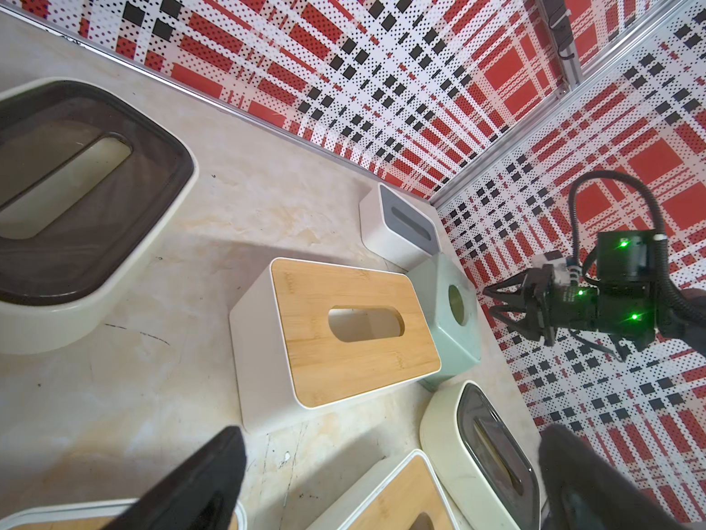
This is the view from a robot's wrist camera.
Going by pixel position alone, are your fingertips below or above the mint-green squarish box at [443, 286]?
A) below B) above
A
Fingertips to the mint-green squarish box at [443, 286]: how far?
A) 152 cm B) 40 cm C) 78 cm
B
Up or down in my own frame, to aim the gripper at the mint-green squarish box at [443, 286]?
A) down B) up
A
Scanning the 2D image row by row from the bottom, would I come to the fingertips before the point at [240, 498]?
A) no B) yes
A
